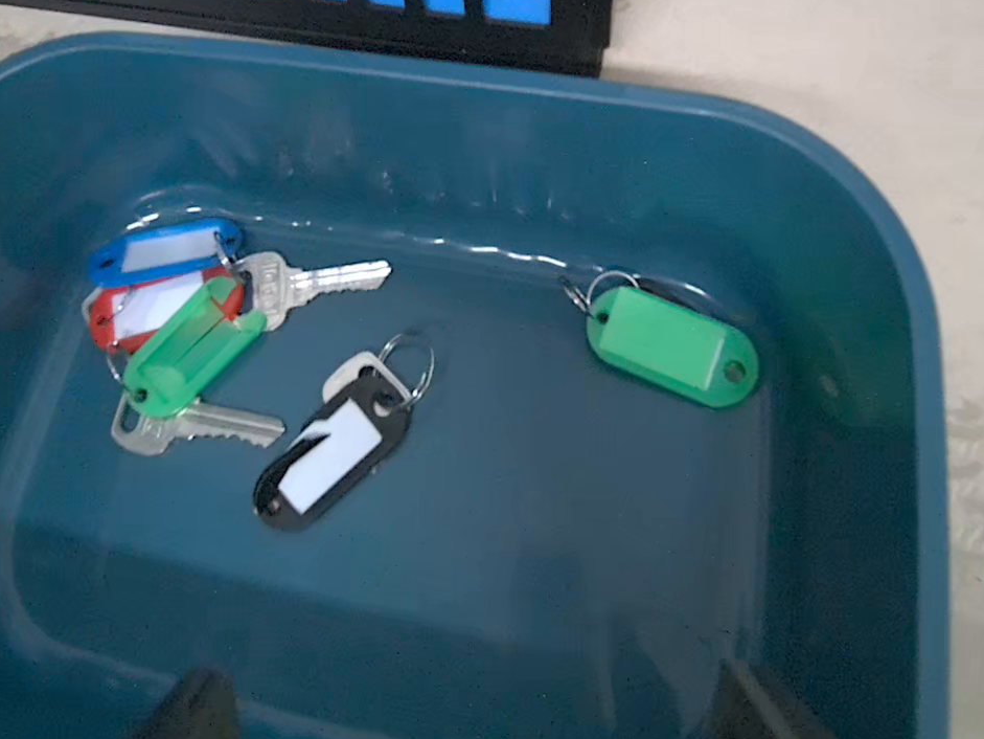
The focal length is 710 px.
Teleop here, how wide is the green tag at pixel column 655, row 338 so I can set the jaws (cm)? 2.3 centimetres.
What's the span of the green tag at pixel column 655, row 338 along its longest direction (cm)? 5.0 centimetres.
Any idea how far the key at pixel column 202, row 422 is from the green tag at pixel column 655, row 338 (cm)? 13.8 centimetres.
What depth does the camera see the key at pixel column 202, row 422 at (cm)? 21.6 centimetres.
